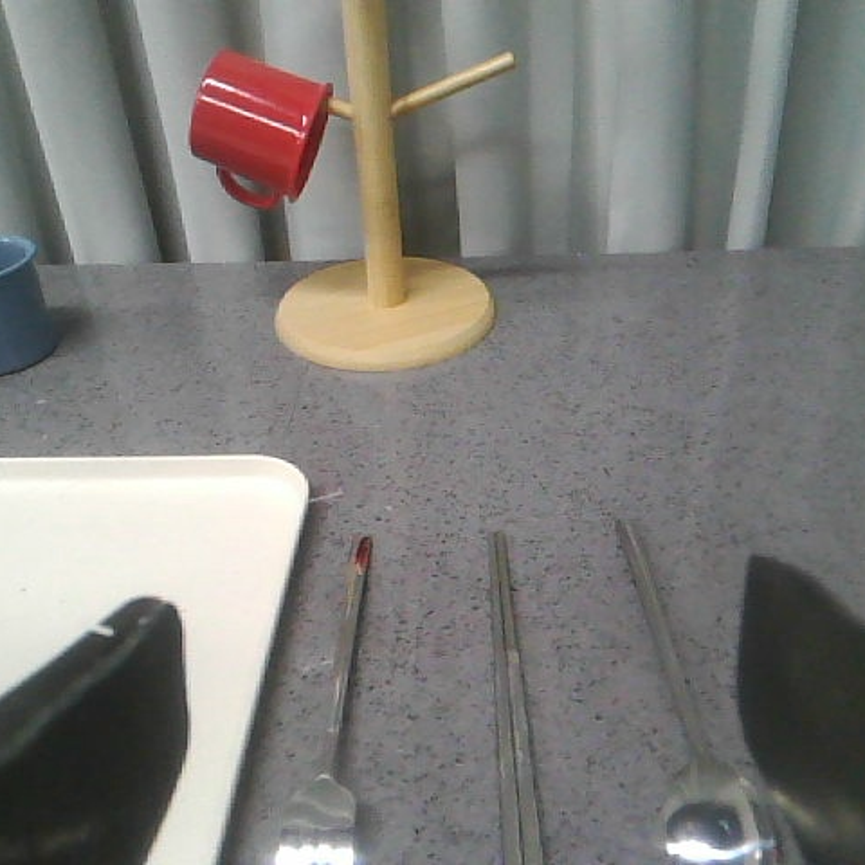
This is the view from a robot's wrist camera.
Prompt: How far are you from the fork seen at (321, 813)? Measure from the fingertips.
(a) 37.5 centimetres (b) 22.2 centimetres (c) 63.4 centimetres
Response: b

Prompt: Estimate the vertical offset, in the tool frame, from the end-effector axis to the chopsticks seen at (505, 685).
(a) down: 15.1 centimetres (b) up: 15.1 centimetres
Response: a

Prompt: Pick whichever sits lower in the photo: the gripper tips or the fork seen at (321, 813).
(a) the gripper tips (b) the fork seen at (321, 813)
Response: b

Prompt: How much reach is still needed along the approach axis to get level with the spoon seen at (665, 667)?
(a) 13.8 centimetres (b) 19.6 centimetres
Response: b

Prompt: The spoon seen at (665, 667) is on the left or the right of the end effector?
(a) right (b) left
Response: a

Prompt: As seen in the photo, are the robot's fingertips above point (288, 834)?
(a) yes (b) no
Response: a

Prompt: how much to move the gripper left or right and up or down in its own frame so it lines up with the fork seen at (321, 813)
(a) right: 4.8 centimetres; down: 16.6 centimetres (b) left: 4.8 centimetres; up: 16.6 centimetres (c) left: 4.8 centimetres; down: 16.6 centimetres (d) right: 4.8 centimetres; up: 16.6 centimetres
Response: c

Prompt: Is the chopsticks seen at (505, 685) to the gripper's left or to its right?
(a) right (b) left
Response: a

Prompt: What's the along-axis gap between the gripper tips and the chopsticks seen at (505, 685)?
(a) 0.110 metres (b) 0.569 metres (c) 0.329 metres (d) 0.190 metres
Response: d

